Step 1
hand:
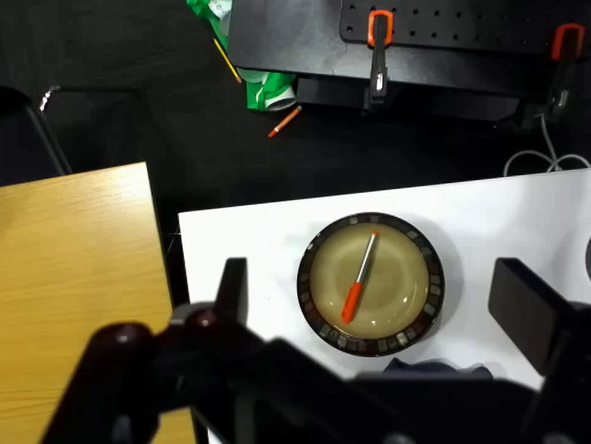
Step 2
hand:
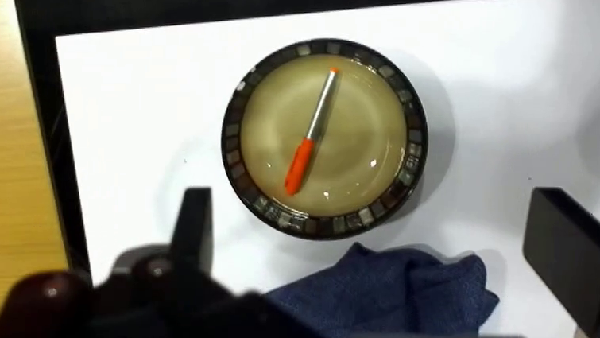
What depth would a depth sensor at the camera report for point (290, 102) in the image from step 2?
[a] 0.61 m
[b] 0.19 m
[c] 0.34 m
a
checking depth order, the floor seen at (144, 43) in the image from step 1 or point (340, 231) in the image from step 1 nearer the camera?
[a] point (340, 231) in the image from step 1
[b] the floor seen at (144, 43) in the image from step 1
a
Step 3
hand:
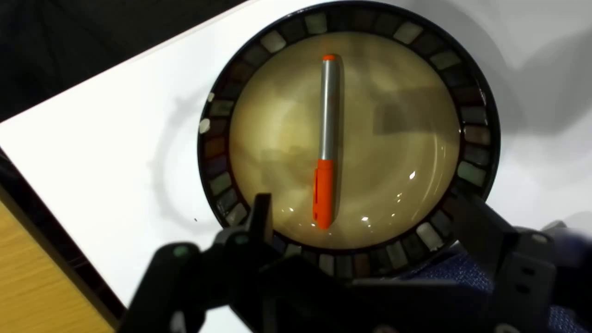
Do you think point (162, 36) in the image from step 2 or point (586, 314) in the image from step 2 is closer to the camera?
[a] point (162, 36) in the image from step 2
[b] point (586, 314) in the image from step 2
b
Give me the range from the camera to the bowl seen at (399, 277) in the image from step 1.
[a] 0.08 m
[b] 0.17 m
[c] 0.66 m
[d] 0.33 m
c
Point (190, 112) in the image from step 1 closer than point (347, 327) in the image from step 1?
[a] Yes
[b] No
b
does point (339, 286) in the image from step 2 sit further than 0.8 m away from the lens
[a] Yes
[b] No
b
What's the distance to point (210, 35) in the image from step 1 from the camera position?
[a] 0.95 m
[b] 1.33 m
b
